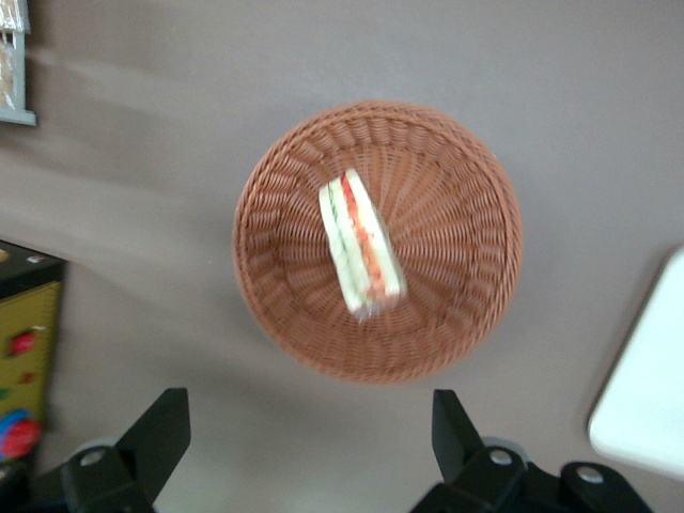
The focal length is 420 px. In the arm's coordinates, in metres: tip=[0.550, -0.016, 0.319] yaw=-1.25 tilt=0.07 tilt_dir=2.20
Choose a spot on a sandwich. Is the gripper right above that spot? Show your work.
Sandwich: pixel (360, 245)
Going straight down, the gripper lands at: (345, 276)
Error right in the picture ≈ 0.014 m
Error up in the picture ≈ 0.026 m
Picture right, in the arm's axes = (cos(yaw), sin(yaw)) = (cos(-1.25), sin(-1.25)) = (0.315, -0.949)
Picture up, in the arm's axes = (-sin(yaw), cos(yaw)) = (0.949, 0.315)
Move = error right × picture right + error up × picture up = 0.014 × (0.315, -0.949) + 0.026 × (0.949, 0.315) = (0.029, -0.005) m
Goal = tip + move = (0.550, -0.016) + (0.029, -0.005) = (0.579, -0.021) m
Length of the move = √(0.029² + (-0.005)²) = 0.029 m
Lined up (within 0.02 m)? 0.029 ≥ 0.02, so no
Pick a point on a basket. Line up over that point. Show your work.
Basket: pixel (461, 191)
Going straight down, the gripper lands at: (345, 276)
Error right in the picture ≈ 0.119 m
Error up in the picture ≈ 0.072 m
Picture right, in the arm's axes = (cos(yaw), sin(yaw)) = (cos(-1.25), sin(-1.25)) = (0.315, -0.949)
Picture up, in the arm's axes = (-sin(yaw), cos(yaw)) = (0.949, 0.315)
Move = error right × picture right + error up × picture up = 0.119 × (0.315, -0.949) + 0.072 × (0.949, 0.315) = (0.106, -0.090) m
Goal = tip + move = (0.550, -0.016) + (0.106, -0.090) = (0.656, -0.106) m
Length of the move = √(0.106² + (-0.090)²) = 0.139 m
Lined up to begin with (within 0.02 m)? 0.139 ≥ 0.02, so no
